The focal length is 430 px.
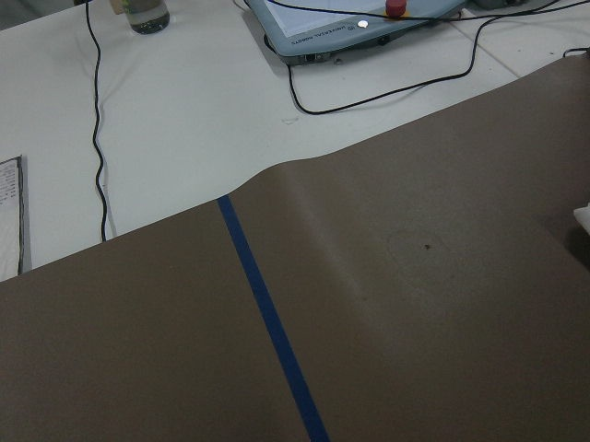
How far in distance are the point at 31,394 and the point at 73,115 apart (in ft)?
1.496

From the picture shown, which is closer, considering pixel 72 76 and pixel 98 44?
pixel 72 76

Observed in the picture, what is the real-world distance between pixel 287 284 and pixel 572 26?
586mm

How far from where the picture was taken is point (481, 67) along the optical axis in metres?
0.568

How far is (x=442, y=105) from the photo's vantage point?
53.7 cm

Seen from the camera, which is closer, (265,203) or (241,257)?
(241,257)

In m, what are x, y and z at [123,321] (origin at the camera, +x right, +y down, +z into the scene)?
(-0.119, 0.069, 0.299)

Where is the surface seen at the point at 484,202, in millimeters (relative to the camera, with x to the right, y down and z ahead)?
(141, -16, 320)

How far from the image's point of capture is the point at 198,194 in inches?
19.61

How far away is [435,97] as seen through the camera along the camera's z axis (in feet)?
1.793

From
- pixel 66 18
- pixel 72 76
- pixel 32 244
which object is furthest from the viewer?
pixel 66 18

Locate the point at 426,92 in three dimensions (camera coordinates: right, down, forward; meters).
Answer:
(0.169, -0.170, 0.554)

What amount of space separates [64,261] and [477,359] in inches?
11.96

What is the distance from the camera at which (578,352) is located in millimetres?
251

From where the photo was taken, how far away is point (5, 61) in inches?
28.53

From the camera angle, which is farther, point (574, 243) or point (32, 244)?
point (32, 244)

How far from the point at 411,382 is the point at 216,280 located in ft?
0.483

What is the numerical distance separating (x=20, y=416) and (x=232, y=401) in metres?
0.137

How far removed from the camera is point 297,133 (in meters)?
0.537

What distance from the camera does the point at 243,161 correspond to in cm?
52.1

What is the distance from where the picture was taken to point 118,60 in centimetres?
68.4

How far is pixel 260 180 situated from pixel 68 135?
38.0cm

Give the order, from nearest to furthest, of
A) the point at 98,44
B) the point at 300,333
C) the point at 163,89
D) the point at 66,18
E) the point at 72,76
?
the point at 300,333, the point at 163,89, the point at 72,76, the point at 98,44, the point at 66,18
